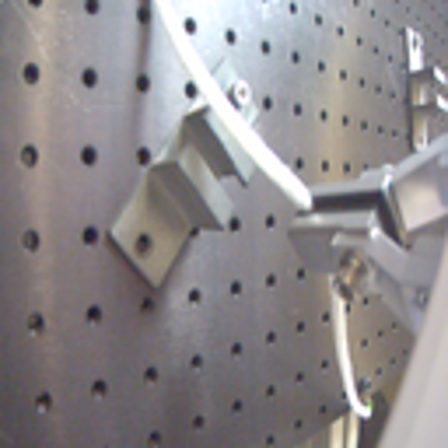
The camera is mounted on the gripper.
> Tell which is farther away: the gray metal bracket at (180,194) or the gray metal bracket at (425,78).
the gray metal bracket at (425,78)
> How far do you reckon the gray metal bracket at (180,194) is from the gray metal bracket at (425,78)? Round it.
27 centimeters
